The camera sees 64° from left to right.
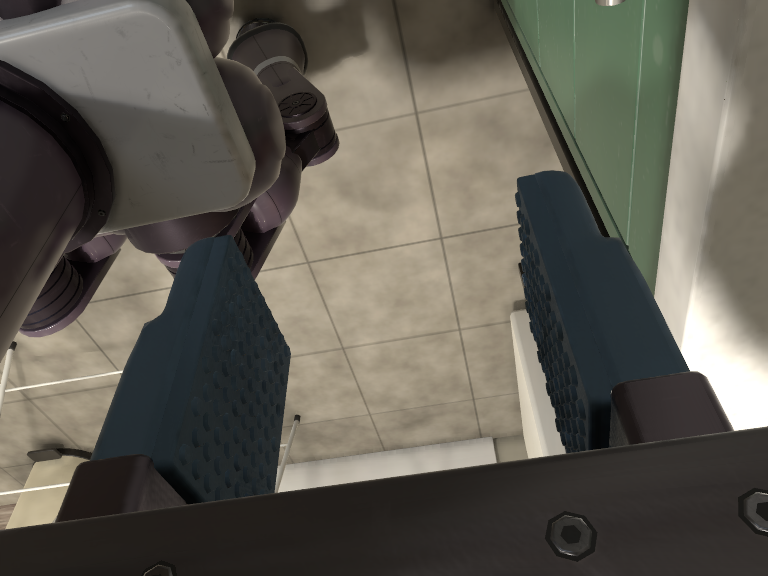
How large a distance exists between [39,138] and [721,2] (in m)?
0.469

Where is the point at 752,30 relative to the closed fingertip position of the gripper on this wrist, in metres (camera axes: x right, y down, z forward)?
(0.084, -0.057, 0.010)

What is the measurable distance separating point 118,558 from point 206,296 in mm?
50

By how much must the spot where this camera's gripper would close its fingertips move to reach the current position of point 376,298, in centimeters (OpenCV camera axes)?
(-1.9, 2.8, 133.9)

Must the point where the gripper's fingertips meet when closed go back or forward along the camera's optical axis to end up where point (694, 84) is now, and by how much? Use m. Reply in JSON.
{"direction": "forward", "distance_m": 0.039}

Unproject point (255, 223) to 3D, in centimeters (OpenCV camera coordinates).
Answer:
(-15.7, -7.9, 74.7)

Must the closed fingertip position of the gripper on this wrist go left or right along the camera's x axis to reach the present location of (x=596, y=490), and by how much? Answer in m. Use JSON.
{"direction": "right", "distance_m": 0.020}

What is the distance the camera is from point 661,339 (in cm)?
8.0

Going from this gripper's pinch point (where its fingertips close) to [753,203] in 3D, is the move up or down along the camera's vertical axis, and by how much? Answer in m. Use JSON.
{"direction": "up", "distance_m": 0.021}

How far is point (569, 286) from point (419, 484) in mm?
41

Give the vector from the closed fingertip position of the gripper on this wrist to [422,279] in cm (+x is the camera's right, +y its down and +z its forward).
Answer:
(8.9, -1.7, 129.9)

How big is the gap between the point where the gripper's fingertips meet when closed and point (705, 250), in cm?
11.2

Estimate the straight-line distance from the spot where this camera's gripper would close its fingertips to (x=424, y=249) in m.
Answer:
1.242

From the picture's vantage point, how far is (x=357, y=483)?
6.8 cm

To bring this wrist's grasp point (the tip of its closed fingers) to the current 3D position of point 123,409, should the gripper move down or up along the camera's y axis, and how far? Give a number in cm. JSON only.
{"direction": "down", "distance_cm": 2.1}

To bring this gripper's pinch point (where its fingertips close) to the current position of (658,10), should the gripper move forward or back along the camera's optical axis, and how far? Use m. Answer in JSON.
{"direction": "forward", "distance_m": 0.160}

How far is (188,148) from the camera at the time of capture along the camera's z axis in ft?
1.673

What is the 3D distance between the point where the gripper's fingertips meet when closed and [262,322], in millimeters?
29

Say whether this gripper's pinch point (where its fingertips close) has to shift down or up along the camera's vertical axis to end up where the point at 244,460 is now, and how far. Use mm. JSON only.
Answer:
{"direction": "down", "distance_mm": 34}

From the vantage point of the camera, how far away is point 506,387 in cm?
172.0
